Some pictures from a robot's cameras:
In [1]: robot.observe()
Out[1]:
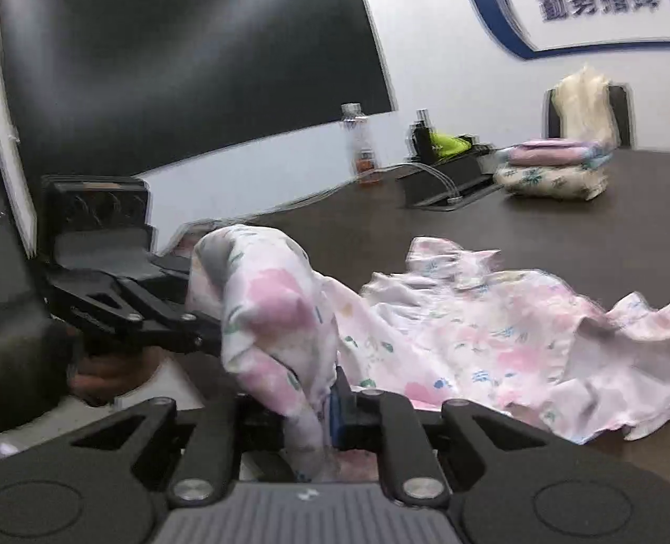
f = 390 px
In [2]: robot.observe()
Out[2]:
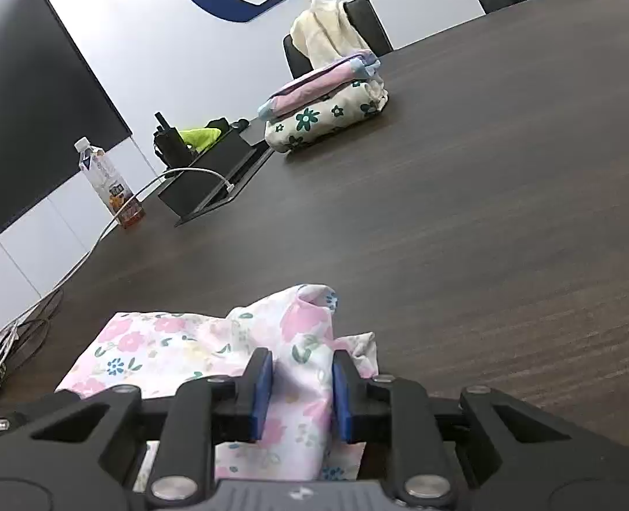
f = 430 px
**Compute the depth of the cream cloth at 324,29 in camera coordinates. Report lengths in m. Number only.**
1.74

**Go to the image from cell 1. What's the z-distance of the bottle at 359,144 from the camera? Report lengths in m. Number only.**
0.93

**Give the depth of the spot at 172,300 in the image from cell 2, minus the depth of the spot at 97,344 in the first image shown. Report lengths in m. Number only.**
0.13

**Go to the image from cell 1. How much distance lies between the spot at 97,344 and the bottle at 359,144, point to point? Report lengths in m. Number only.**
0.82

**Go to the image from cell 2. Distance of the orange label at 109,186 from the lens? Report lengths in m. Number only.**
0.82

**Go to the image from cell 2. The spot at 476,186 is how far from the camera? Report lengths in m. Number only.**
0.26

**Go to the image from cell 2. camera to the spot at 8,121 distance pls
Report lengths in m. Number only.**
1.82

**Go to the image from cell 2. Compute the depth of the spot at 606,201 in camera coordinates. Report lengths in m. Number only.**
0.18

